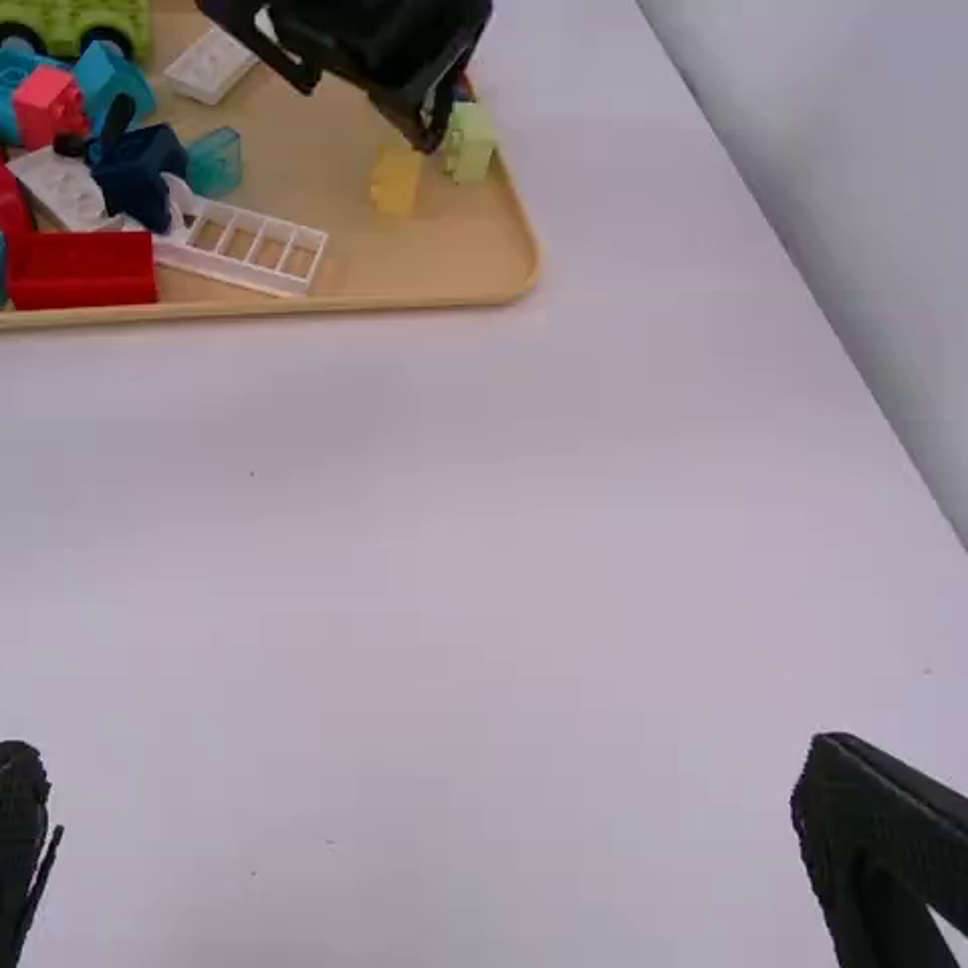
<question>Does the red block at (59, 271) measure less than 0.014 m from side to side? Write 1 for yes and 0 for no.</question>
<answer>0</answer>
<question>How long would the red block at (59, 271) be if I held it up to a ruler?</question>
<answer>Around 0.062 m, longest side.</answer>
